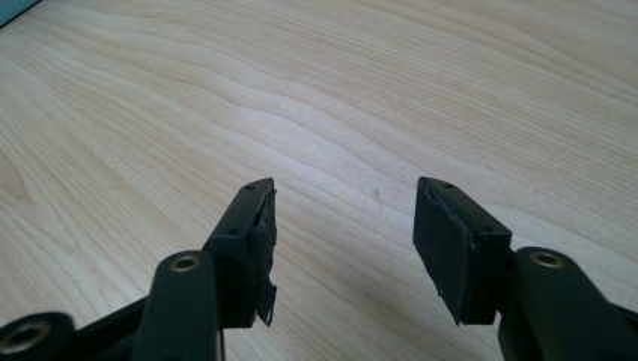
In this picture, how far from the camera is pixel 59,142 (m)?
0.187m
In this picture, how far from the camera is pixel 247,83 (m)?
0.192m
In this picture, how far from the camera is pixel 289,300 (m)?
0.134m
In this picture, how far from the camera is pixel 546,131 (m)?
0.157m
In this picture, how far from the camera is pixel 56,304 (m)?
0.144m
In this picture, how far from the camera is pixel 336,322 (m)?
0.128m
